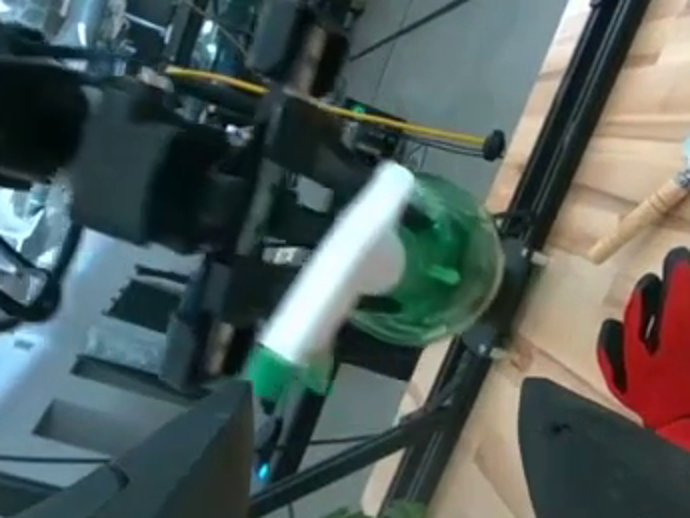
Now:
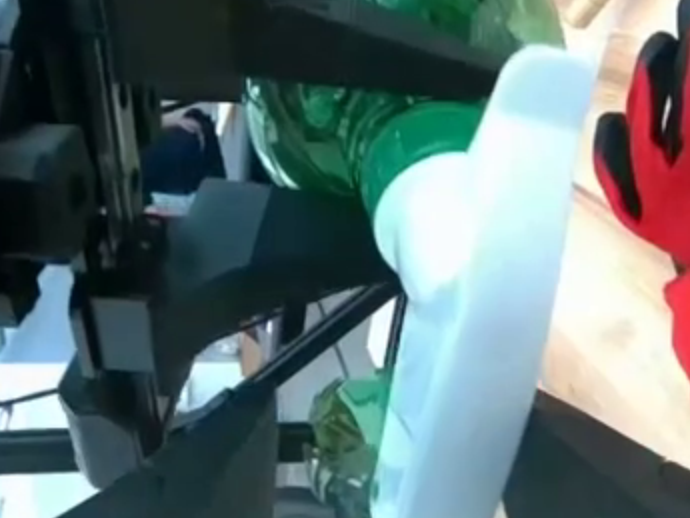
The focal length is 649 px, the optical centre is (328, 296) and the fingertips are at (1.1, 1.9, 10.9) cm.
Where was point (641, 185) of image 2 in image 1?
[628, 367]
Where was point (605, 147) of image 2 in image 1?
[605, 341]
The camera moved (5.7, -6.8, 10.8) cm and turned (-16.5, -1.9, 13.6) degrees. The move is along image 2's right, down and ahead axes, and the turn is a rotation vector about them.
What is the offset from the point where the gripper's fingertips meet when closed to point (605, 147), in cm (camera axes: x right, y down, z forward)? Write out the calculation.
Match in image 1: (605, 341)
Lens distortion: small
Without the rotation = (605, 341) rotated by (16.5, 1.9, -13.6) degrees = (622, 79)
Disparity in y = 79 − 147 = -68 px
Pixels from centre = 79 − 296 = -217 px
Depth = (focal length × move down − pixels from centre × move ahead) / disparity = (649 × (-6.8) − (-217) × 10.8) / (-68) = (-4413.2 − (-2343.6)) / (-68) = -2069.6 / (-68) = 30.4 cm
Right of the camera = (x − centre x) × depth / focal length = (605 − 328) × 30.4 / 649 = 13.0 cm
Down from the camera = (y − centre y) × depth / focal length = (147 − 296) × 30.4 / 649 = -7.0 cm
From the fingertips = (right, down, depth) − fingertips = (13.0, -7.0, 30.4) − (1.1, 1.9, 10.9) = (11.9, -8.9, 19.5) cm
If I closed now, would that point be between the fingertips? no
